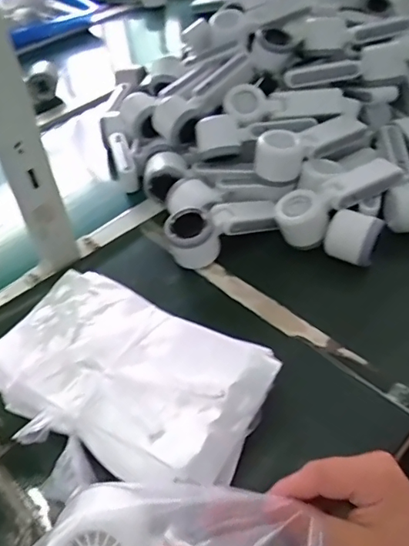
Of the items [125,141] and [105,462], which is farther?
[125,141]

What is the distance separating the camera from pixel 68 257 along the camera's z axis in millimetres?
623

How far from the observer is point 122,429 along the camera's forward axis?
423 mm

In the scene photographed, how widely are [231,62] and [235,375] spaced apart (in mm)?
489

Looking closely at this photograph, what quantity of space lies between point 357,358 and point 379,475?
0.681ft

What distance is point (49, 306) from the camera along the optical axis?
505mm

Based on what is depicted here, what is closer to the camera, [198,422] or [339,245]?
[198,422]

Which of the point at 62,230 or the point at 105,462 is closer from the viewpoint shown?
the point at 105,462

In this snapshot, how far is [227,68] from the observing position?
28.84 inches

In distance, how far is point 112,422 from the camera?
16.76 inches

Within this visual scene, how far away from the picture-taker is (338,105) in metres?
0.729

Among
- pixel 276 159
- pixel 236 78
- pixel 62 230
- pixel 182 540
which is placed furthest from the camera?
pixel 236 78

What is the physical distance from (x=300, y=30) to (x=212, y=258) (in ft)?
1.399

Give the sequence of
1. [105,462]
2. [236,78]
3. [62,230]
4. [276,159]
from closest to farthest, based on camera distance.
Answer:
[105,462] → [62,230] → [276,159] → [236,78]

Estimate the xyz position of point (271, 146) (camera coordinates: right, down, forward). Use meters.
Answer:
(0.083, -0.156, 0.630)

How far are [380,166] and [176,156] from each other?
272mm

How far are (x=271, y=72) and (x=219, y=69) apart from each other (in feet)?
0.272

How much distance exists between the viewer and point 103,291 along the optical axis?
52.3 cm

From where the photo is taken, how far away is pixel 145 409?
429 millimetres

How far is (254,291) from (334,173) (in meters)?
0.202

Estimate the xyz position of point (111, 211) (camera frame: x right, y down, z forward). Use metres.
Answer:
(-0.139, -0.091, 0.753)

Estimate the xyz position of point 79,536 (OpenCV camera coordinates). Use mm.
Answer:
(-71, 149, 290)

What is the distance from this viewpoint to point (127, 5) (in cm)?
130.9
